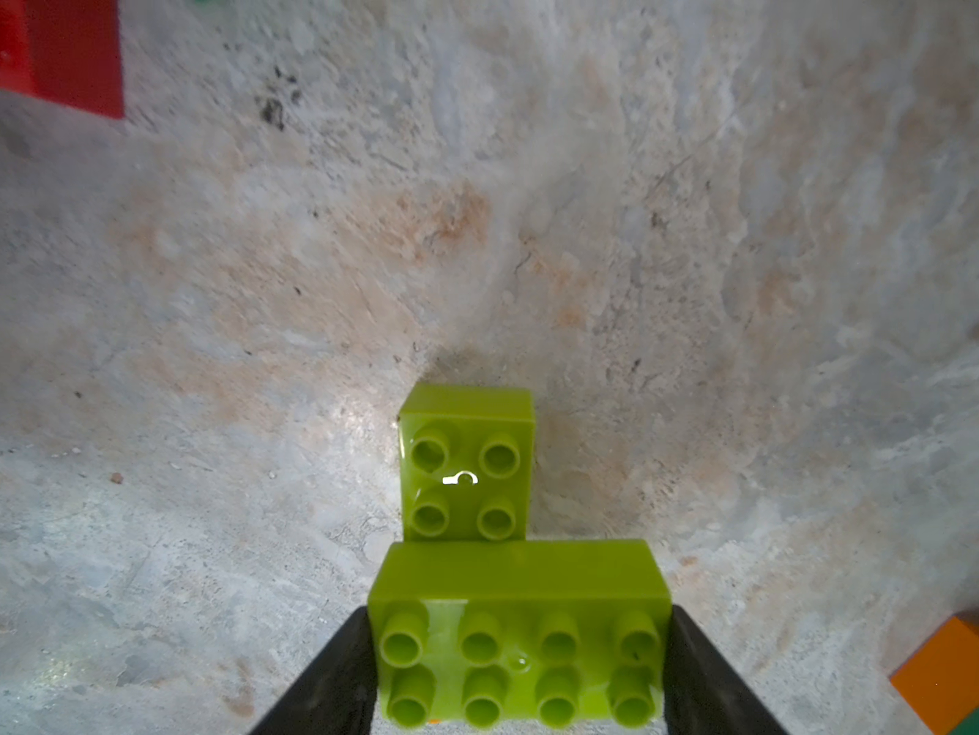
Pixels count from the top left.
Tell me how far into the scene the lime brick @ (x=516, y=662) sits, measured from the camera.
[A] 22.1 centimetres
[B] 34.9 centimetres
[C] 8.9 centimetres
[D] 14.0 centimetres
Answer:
[C] 8.9 centimetres
